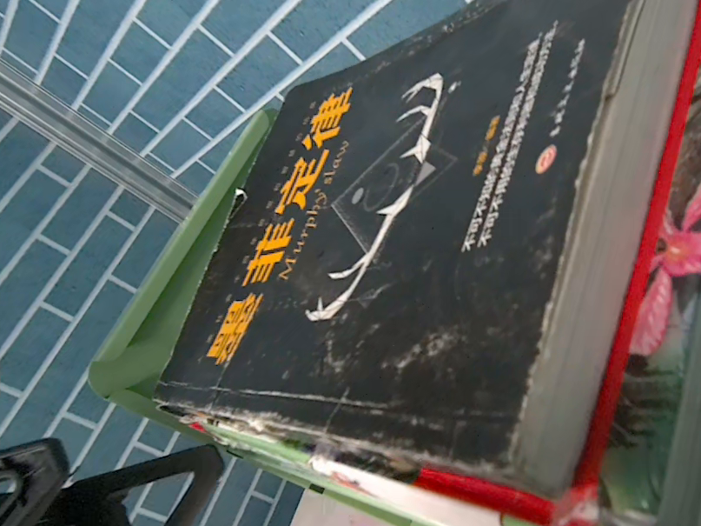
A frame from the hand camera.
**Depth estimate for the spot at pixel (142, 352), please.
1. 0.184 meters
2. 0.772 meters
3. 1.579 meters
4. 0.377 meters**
4

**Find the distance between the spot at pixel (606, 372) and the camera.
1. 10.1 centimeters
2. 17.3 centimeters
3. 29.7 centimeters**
1

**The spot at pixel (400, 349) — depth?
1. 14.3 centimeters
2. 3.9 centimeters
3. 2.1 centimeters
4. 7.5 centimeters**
1

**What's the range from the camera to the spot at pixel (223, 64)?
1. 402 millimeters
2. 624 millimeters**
2

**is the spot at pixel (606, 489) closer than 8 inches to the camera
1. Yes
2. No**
1

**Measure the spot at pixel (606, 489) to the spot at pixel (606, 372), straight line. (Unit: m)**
0.021 meters

